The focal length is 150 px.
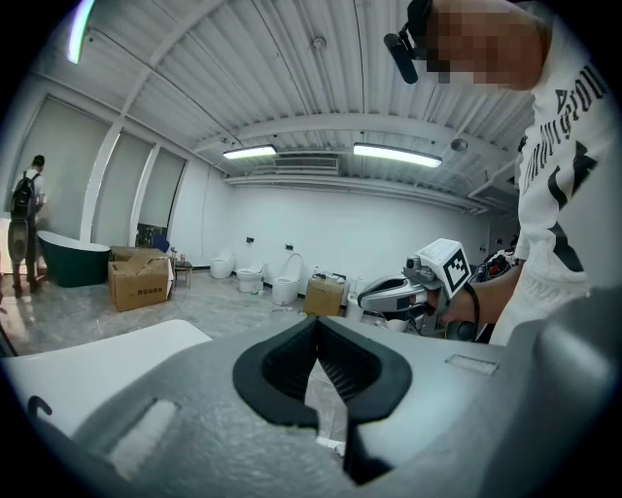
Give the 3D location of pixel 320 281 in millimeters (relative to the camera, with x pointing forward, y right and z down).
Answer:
(2426, 146, 579)

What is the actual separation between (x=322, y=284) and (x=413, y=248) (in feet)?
6.893

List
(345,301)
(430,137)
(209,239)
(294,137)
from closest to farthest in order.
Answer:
(430,137), (294,137), (345,301), (209,239)

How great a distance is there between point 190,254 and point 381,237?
14.933 feet

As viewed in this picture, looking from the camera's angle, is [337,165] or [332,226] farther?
[332,226]

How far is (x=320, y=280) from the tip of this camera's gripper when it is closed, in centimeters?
247.1

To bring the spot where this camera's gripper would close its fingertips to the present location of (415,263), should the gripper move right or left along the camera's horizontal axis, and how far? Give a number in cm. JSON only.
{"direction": "right", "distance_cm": 17.3}

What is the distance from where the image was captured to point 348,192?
10.212 ft

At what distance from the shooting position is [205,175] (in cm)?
310.9

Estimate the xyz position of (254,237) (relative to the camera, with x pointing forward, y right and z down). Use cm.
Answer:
(367.8, -149.4, -24.3)

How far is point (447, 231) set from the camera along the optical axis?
8.401 ft

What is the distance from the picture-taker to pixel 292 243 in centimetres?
341.5

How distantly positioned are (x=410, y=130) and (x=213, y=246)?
4832 millimetres

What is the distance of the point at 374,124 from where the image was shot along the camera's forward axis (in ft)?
4.562

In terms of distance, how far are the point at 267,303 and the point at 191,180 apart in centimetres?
340.2

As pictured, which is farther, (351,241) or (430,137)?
(351,241)

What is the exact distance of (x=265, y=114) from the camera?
5.492 feet

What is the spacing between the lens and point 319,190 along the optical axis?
10.814 feet

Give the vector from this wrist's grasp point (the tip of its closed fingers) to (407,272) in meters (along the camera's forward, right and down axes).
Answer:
(0.129, 0.167, -0.006)

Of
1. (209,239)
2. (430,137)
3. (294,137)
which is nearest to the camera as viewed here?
(430,137)

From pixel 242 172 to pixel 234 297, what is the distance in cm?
330.2

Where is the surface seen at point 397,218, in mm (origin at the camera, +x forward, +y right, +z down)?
(2873, 1834, -619)

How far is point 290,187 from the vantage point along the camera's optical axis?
11.364 feet

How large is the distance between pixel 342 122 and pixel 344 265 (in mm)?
2541

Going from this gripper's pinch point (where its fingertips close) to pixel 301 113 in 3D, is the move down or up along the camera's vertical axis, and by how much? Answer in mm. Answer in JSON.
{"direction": "up", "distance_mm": 1905}

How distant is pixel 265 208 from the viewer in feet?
12.002

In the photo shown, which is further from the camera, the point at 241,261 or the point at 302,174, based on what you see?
the point at 241,261
